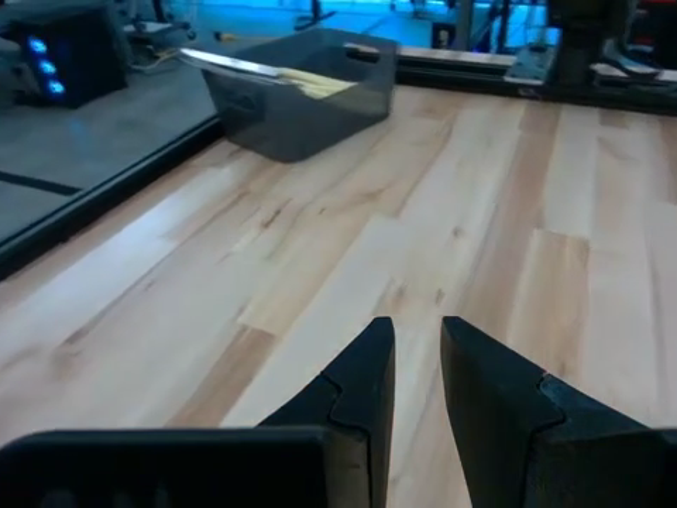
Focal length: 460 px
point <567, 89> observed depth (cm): 55.5
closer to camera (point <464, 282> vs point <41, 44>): point <464, 282>
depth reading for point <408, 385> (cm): 25.7
